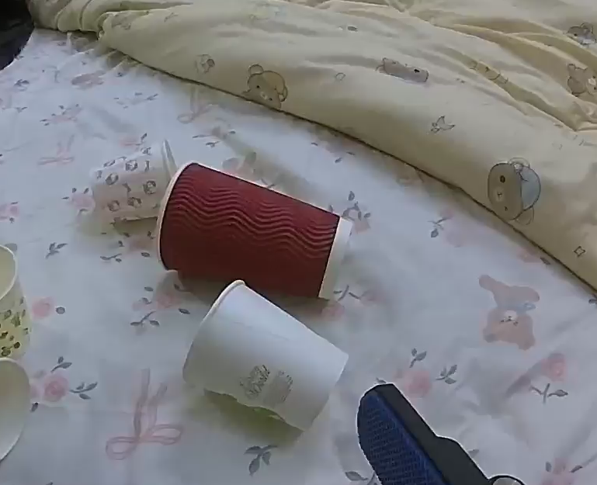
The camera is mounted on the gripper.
Operator: What's the camera depth reading for the spot at pixel [238, 197]?
A: 3.8 inches
B: 24.4 inches
C: 7.0 inches
D: 13.1 inches
Robot: D
Operator: Tell me which of the red cup @ [251, 231] and the spot at pixel [385, 140] sits nearer to the lens.
A: the red cup @ [251, 231]
B: the spot at pixel [385, 140]
Robot: A
Operator: Does the spot at pixel [398, 298] or the spot at pixel [154, 120] sit farther from the camera?
A: the spot at pixel [398, 298]
B: the spot at pixel [154, 120]
Robot: B
Operator: For this image, determine the depth of the spot at pixel [283, 333].
A: 10.4 inches
B: 20.0 inches
Robot: A
